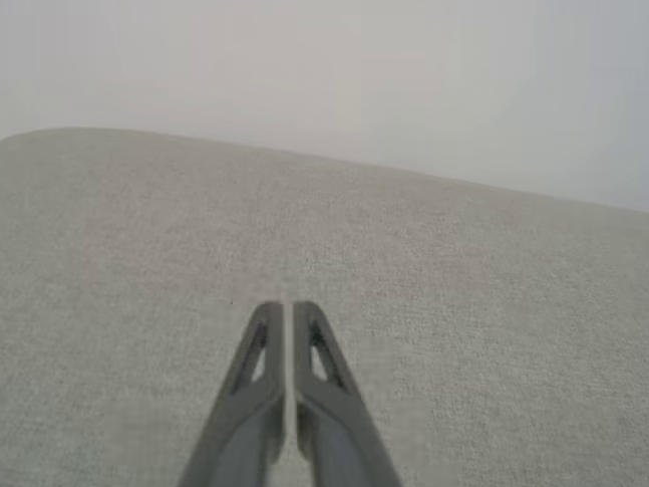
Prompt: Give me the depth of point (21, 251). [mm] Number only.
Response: 249

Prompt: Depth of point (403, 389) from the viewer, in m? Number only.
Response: 0.212

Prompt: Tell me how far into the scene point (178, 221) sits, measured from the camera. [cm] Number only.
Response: 28.0

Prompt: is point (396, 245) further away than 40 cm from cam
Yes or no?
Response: No.

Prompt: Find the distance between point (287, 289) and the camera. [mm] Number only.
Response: 246

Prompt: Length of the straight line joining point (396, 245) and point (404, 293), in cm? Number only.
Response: 3.8

